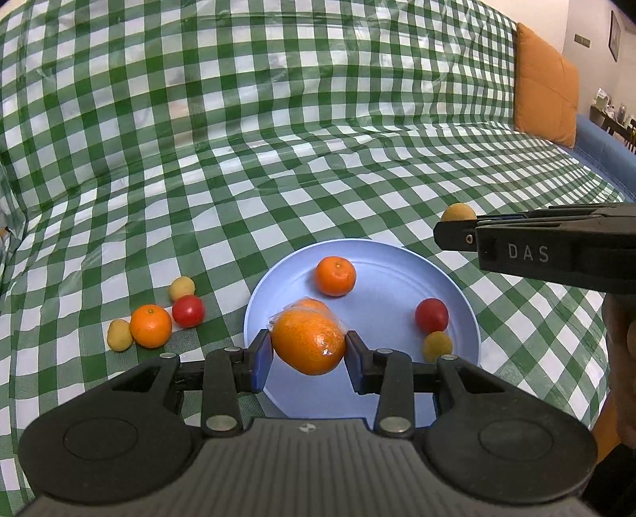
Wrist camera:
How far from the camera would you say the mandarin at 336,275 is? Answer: About 256 millimetres
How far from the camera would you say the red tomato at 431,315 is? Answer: About 234 millimetres
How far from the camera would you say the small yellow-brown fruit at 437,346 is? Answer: About 214 millimetres
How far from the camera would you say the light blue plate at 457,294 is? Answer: About 249 millimetres
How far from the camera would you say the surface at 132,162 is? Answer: About 403 millimetres
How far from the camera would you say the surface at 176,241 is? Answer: About 311 millimetres
